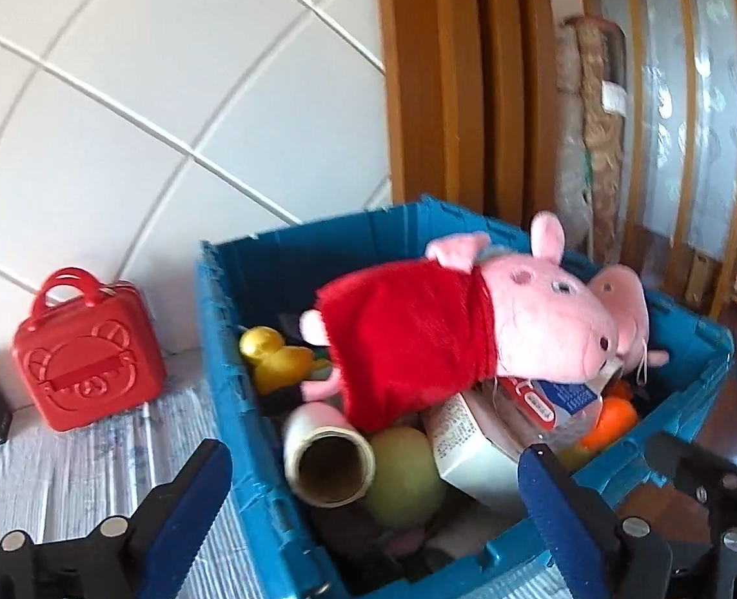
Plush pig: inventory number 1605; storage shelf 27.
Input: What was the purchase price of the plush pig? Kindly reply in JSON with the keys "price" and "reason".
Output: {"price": null, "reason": "The purchase price cannot be determined from the photo."}
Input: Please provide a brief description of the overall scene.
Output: The photo shows an open container filled with assorted toys and other items, with a plush pig lying on top. A small case stands beside it in front of a pale tiled wall, and wooden slats are visible in the background. Parts of a gripper appear at the lower edges of the view.
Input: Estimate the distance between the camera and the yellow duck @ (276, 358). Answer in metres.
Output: 0.284
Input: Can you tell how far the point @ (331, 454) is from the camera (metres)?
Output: 0.210
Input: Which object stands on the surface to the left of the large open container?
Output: A small red case with a handle and an embossed bear face stands to the left of the container.
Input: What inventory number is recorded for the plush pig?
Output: The inventory number recorded for the plush pig is 1605.
